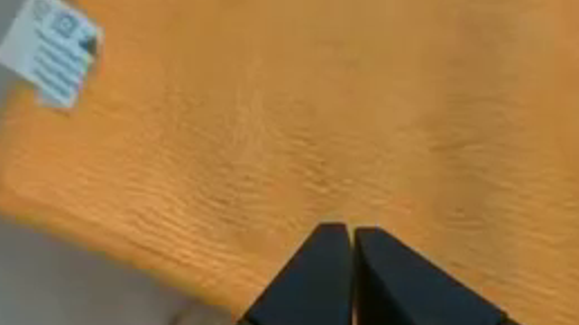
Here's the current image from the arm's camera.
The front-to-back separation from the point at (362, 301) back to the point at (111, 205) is 3.5 in.
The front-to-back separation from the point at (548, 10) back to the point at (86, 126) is 1.1 in.
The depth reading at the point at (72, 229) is 7.3 in.
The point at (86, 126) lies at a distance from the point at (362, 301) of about 4.5 in.
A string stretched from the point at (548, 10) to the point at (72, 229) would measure 4.9 in.
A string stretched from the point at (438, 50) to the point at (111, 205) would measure 3.5 in.
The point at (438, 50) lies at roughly 6.6 in from the camera.
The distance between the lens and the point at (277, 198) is 6.9 in.
